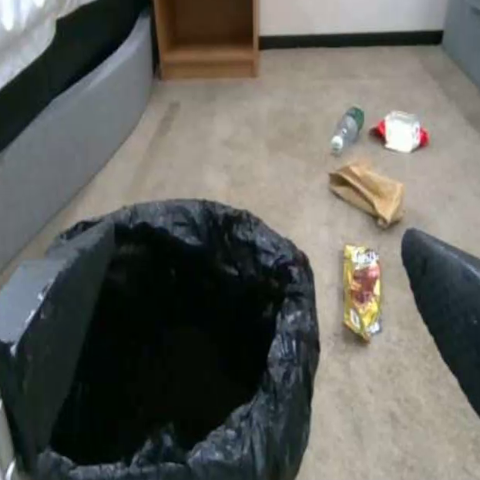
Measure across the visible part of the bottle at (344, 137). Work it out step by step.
True size ≈ 14.8 cm
Edge pixels: (336, 154), (359, 108)
Apparent size = √((359 - 336)² + (154 - 108)²) = 51 px
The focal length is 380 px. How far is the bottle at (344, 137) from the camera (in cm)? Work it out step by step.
Depth = focal length · true size / apparent size = 380 · 14.8 / 51 = 110.3 cm
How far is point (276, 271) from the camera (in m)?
0.339
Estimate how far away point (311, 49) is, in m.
1.740
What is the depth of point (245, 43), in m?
1.570
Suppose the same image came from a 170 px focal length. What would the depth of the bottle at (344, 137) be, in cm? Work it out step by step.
Depth = focal length · true size / apparent size = 170 · 14.8 / 51 = 49.3 cm
